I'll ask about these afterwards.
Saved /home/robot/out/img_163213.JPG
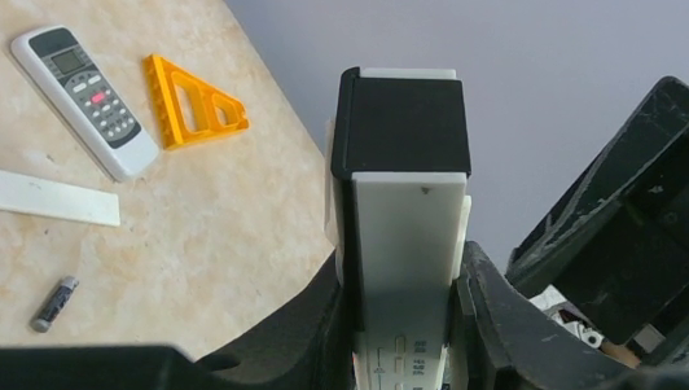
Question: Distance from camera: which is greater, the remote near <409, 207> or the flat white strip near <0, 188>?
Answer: The flat white strip.

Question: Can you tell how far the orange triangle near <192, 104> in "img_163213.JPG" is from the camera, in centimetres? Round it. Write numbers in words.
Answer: Sixty-one centimetres.

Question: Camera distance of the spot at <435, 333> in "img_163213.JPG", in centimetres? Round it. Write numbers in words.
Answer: Thirteen centimetres.

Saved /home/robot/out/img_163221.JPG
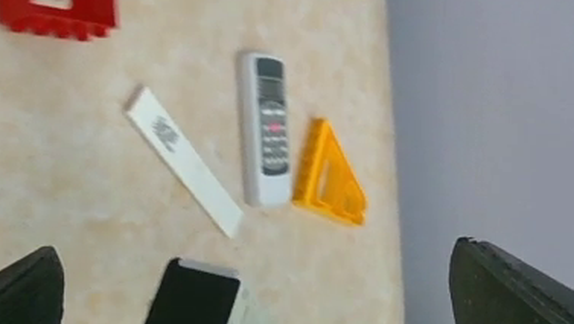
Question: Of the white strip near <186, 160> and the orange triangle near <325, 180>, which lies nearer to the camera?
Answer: The white strip.

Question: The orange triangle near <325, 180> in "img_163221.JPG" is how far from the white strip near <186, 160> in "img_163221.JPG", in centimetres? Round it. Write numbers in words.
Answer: Twenty-one centimetres.

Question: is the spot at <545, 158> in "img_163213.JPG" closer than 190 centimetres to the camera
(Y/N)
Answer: Y.

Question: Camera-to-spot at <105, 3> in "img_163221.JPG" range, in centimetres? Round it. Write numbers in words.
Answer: Forty-one centimetres.

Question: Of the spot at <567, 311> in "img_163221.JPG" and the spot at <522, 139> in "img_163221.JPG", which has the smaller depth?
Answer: The spot at <567, 311> in "img_163221.JPG".

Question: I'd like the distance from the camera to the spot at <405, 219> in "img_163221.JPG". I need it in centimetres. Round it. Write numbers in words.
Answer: Ninety-two centimetres.

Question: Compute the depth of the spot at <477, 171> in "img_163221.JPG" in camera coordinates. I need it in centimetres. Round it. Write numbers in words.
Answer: Eighty-seven centimetres.

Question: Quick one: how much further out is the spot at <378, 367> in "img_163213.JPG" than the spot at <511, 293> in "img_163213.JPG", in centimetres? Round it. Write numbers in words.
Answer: Two centimetres.

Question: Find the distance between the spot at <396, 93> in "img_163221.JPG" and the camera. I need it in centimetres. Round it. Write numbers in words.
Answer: Ninety centimetres.

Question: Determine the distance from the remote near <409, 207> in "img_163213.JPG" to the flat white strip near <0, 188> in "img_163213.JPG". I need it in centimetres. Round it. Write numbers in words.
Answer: Thirty-nine centimetres.

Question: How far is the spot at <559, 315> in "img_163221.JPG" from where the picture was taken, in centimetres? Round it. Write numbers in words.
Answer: Ten centimetres.

